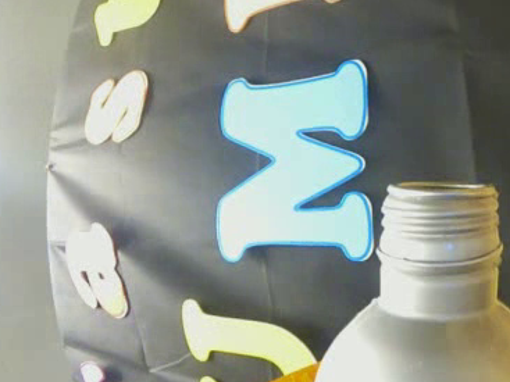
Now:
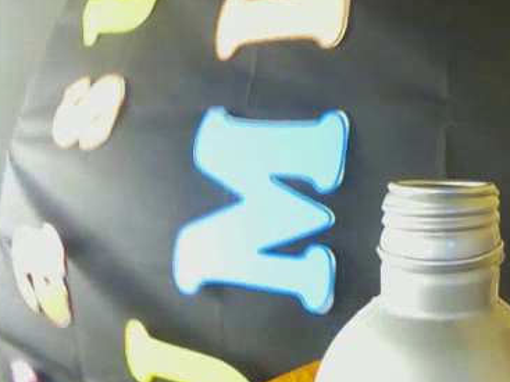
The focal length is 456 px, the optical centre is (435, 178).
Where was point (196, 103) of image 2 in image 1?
[216, 79]
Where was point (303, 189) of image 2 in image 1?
[331, 140]
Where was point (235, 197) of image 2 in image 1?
[267, 160]
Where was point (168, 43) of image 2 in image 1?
[180, 30]
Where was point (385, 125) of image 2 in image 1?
[402, 65]
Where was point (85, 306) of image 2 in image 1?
[140, 294]
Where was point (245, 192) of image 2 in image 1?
[276, 152]
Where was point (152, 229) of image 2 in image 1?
[192, 206]
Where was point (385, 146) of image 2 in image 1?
[405, 84]
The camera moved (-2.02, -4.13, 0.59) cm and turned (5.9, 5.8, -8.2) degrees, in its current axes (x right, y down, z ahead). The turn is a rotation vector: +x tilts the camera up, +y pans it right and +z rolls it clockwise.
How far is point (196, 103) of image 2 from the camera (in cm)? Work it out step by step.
In image 1: (216, 79)
Lens distortion: too large to triangulate
Depth by eye: about 70.4 cm
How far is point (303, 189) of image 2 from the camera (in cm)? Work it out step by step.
In image 1: (331, 140)
Lens distortion: too large to triangulate
Depth by eye: about 63.2 cm
